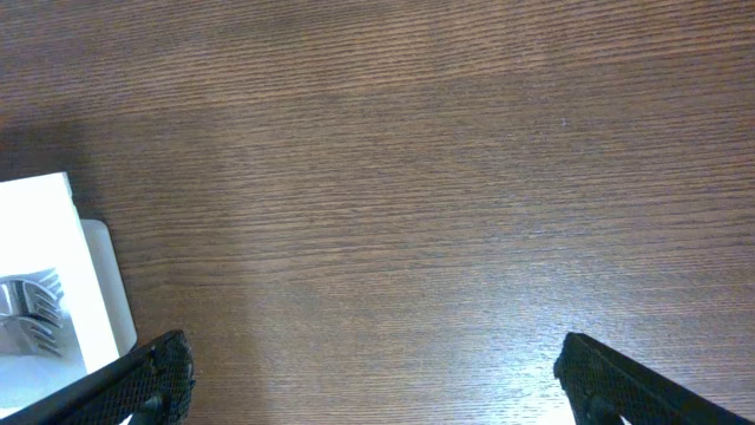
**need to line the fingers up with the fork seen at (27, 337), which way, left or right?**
Pretty sure it's left.

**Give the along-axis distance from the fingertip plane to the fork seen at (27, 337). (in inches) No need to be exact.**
It's 4 inches.

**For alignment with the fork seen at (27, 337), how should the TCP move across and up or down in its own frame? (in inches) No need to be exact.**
You'd move 8 inches to the left and 4 inches down.

